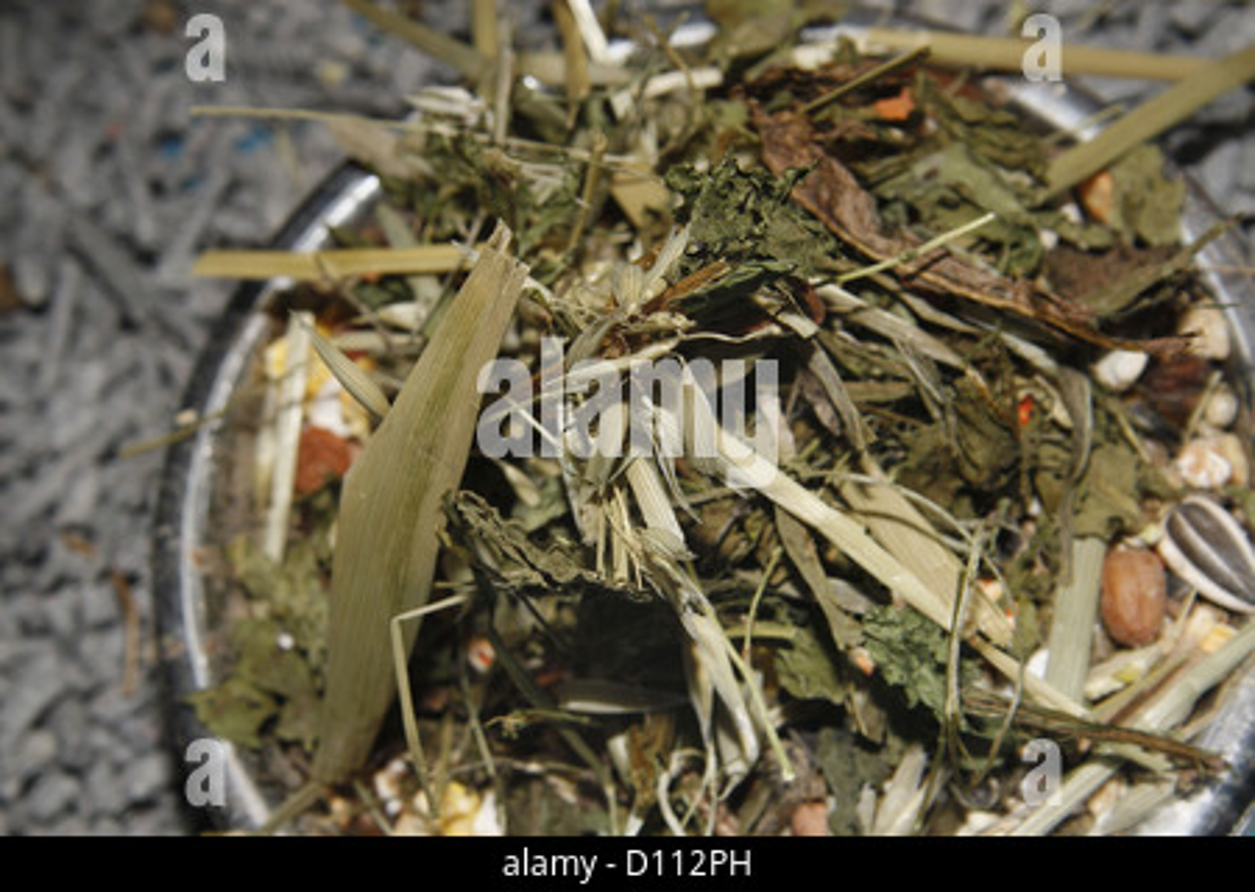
### I'd like the distance from the camera to the brown seed @ (x=1133, y=595).
A. 8 in B. 4 in
A

